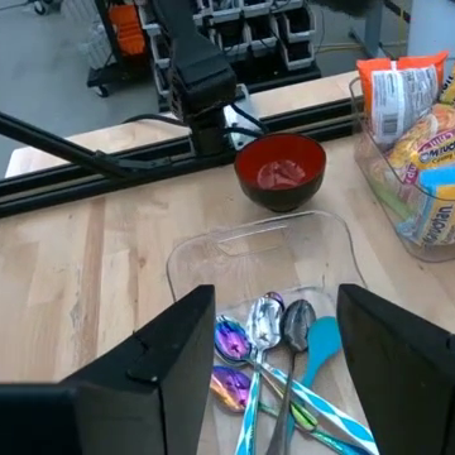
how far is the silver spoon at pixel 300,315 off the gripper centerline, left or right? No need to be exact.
Best guess: 5 cm right.
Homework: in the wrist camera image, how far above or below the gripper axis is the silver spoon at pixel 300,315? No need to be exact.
The silver spoon at pixel 300,315 is 17 cm down.
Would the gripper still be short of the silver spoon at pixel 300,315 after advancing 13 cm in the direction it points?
yes
